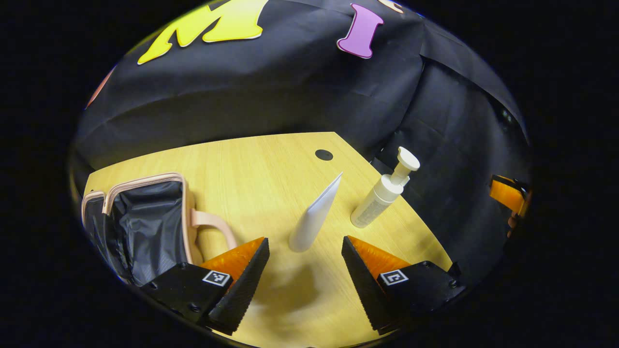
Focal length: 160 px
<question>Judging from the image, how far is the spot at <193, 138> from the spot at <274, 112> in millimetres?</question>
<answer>About 248 mm apart.</answer>
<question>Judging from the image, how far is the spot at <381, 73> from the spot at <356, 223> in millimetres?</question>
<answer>About 560 mm apart.</answer>
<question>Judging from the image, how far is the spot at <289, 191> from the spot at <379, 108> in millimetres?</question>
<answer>About 533 mm apart.</answer>
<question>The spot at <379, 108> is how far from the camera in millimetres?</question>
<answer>Its depth is about 536 mm.</answer>
